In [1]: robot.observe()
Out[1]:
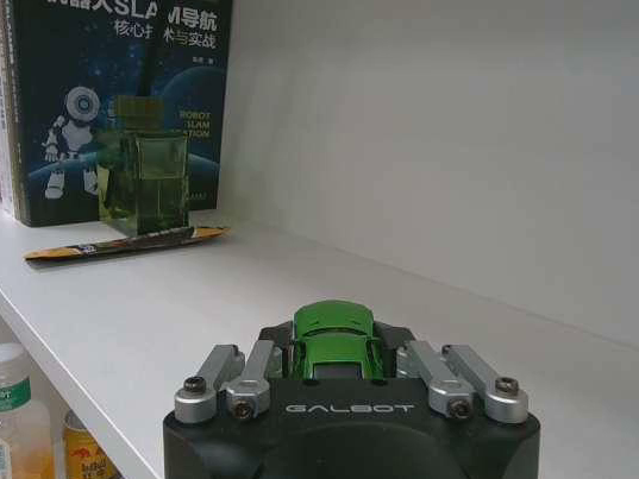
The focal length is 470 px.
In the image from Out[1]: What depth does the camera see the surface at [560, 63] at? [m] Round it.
0.26
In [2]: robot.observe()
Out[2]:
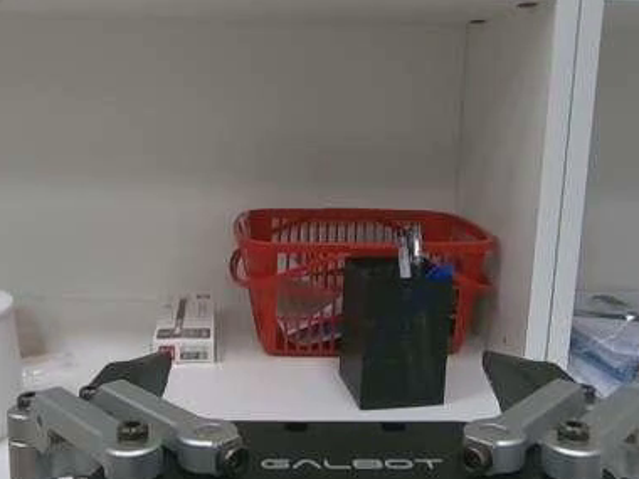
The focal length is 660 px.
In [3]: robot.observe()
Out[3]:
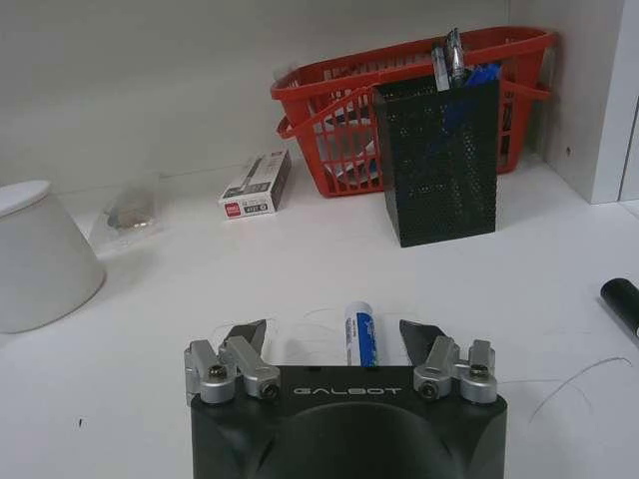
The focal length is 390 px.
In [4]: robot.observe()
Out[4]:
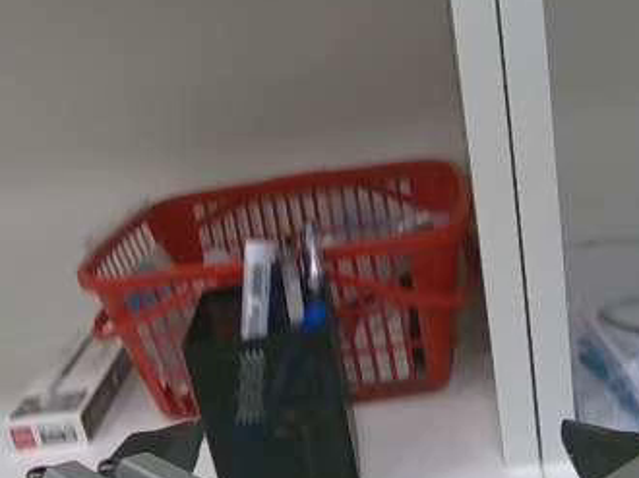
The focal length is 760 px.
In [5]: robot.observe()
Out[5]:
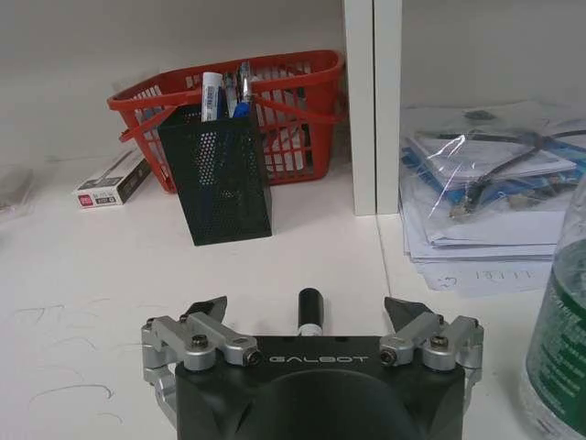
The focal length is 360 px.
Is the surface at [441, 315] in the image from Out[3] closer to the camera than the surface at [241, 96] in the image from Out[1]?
Yes.
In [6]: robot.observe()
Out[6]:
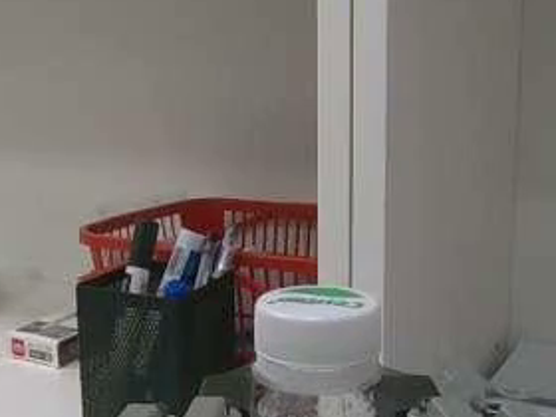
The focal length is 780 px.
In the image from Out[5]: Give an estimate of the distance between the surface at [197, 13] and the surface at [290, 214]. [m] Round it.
0.32
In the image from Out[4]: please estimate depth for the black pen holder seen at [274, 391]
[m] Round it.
0.37
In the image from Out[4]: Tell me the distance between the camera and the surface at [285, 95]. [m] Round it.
0.59
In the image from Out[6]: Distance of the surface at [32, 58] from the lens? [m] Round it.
0.84
